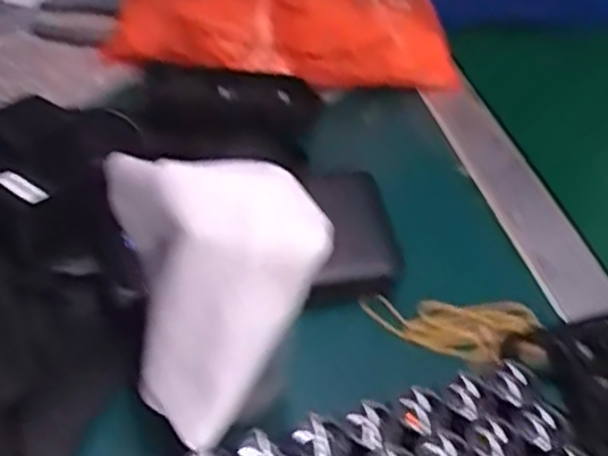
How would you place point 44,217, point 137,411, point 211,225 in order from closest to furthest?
point 211,225, point 137,411, point 44,217

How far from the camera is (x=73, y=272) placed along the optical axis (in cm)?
40.9

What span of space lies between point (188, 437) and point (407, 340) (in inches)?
5.46

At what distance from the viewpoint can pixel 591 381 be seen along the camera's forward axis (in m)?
0.396

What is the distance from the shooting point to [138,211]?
31.9 centimetres

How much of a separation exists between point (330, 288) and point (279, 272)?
11.8 cm

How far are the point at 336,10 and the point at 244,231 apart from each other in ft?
0.881

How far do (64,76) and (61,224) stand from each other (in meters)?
0.165

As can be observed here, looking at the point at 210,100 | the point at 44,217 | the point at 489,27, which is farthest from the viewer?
the point at 489,27

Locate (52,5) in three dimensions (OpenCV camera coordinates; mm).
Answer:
(-182, -161, 591)

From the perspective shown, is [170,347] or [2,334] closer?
[170,347]

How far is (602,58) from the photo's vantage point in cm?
82.3

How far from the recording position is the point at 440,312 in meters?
0.432

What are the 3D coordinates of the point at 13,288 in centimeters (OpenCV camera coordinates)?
(-13.9, 2.9, 38.7)

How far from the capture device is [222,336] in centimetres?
30.9

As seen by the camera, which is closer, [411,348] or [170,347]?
[170,347]

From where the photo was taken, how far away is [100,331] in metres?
0.384

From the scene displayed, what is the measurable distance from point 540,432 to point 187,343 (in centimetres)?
16.1

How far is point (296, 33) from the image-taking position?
1.712ft

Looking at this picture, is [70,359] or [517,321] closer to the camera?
[70,359]

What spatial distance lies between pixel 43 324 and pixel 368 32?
0.281 meters

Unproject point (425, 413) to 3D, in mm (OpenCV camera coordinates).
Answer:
(52, 80, 346)

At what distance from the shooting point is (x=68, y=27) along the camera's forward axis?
0.589m
